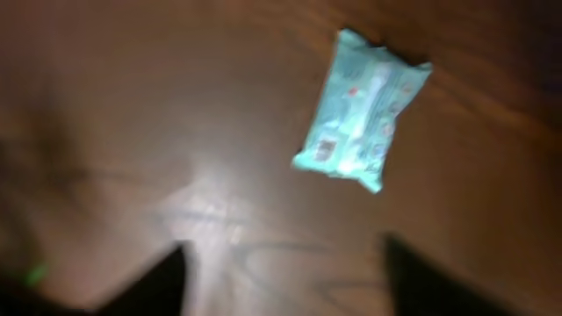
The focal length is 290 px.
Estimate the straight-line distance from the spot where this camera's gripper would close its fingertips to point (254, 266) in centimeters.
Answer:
23.2

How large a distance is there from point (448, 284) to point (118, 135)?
0.998 ft

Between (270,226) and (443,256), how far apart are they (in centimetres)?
18.3

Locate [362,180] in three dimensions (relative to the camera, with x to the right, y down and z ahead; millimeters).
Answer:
(83, 23, 282)

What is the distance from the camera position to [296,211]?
0.293m

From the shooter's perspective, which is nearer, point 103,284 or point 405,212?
point 405,212

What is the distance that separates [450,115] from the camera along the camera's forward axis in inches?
10.49

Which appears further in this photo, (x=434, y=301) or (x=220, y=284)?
(x=220, y=284)

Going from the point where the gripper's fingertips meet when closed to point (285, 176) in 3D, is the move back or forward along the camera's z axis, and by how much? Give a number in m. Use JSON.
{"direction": "forward", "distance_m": 0.191}

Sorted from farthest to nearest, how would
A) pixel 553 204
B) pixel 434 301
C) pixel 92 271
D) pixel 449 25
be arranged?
pixel 92 271
pixel 553 204
pixel 449 25
pixel 434 301

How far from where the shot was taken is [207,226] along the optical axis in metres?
0.302

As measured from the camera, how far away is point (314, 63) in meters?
0.262

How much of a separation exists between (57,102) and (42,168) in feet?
0.247

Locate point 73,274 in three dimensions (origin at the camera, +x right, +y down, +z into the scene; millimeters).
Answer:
(-237, 136, 326)

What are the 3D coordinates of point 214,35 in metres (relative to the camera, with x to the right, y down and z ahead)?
(-0.059, -0.112, 0.261)

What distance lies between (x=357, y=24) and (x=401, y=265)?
0.760ft

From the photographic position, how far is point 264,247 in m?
0.304

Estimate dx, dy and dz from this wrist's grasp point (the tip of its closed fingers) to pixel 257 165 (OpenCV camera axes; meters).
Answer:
(-0.020, -0.026, 0.190)

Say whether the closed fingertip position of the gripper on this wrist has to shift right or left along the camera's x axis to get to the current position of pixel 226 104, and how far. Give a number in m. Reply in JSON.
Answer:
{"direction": "left", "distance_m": 0.049}

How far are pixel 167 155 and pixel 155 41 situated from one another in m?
0.109

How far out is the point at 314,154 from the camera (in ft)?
0.915

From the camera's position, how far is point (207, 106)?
0.902ft

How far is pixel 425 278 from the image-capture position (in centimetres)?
6.6

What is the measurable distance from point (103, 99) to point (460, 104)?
34.3 cm

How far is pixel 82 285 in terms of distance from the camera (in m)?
0.328

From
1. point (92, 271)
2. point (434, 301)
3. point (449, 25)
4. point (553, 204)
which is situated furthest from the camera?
point (92, 271)
